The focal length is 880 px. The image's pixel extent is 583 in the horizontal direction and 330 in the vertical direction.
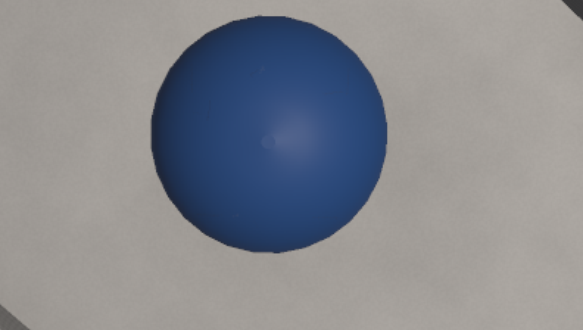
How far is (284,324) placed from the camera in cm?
24.7

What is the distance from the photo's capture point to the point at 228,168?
0.188 metres

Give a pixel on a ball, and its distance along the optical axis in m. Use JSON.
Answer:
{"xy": [268, 134], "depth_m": 0.186}

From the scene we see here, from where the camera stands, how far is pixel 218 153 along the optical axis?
7.42 inches

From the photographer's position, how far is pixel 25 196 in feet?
0.798

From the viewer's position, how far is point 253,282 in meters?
0.246

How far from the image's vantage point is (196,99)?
19.2 centimetres
